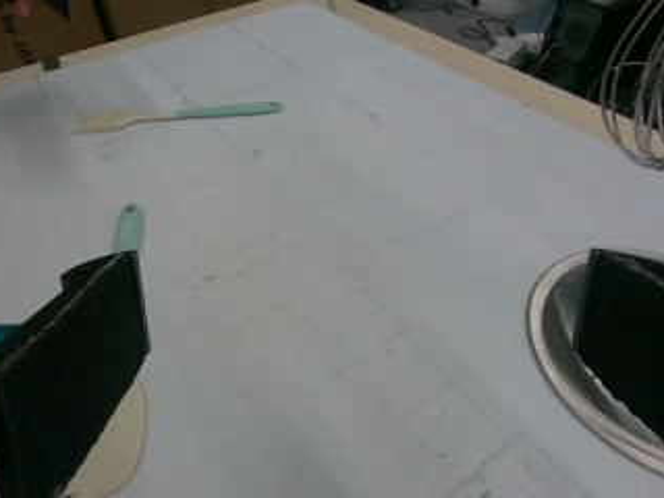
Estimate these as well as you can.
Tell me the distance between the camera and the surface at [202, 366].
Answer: About 254mm.
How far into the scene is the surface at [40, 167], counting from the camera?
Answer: About 392mm.
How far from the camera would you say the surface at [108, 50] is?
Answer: About 602mm.
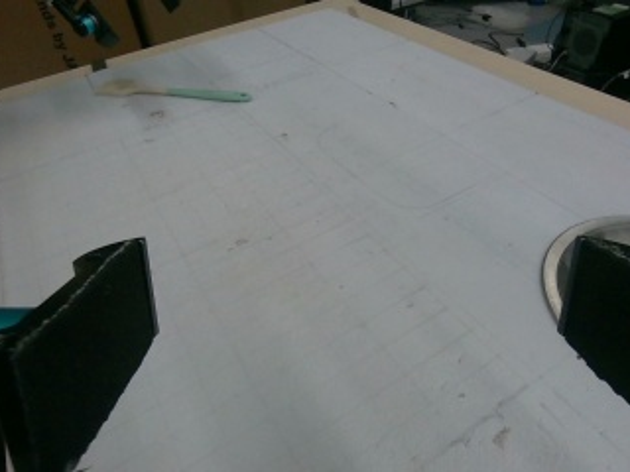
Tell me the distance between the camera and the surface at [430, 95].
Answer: About 447mm.
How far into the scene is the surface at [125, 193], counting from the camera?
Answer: About 364mm.
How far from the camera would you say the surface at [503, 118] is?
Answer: About 403mm.
